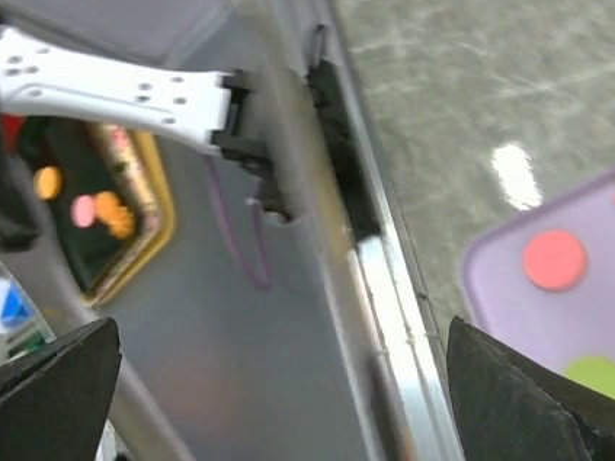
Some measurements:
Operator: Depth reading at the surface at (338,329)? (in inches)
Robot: ~21.8 inches
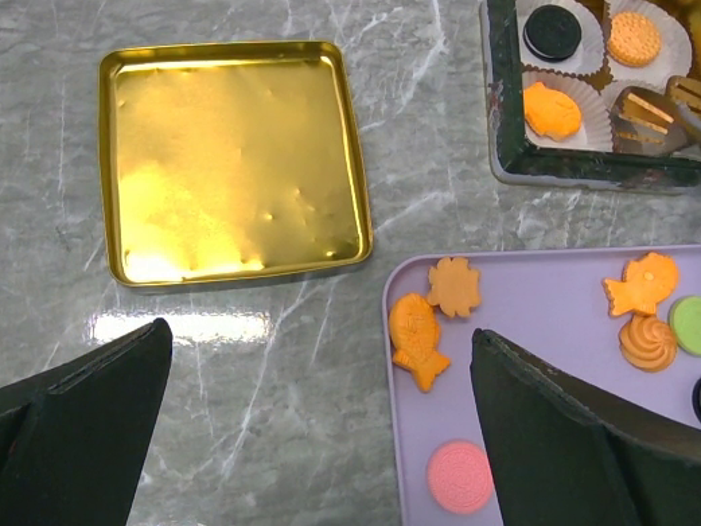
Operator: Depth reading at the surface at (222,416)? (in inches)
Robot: ~13.0 inches
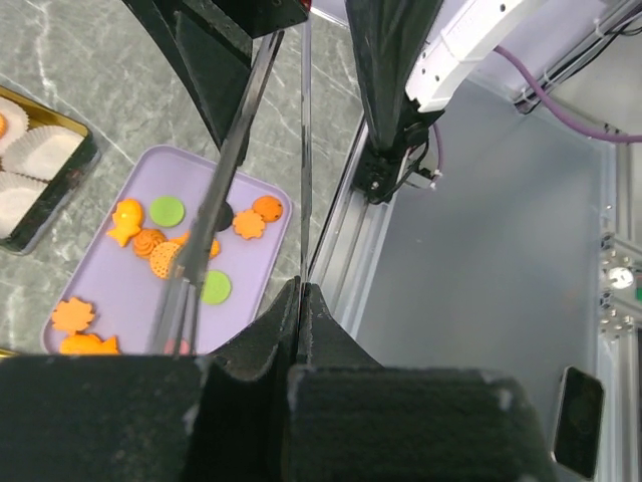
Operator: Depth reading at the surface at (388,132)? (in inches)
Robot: ~6.3 inches
